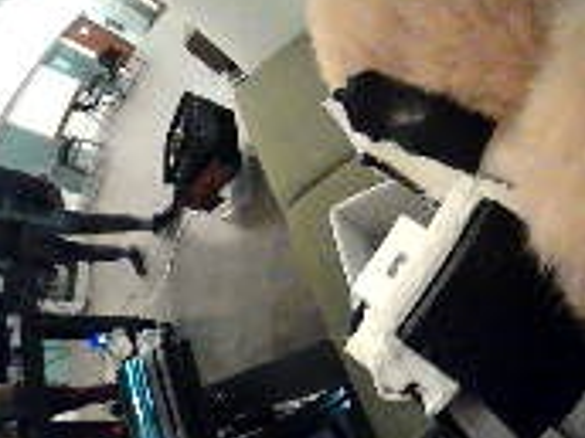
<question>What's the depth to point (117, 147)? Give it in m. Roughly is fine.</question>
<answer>3.8</answer>
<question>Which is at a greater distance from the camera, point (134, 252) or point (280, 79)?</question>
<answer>point (134, 252)</answer>
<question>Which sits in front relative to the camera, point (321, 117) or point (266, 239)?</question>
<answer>point (321, 117)</answer>
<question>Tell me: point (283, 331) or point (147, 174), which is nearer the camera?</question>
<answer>point (283, 331)</answer>
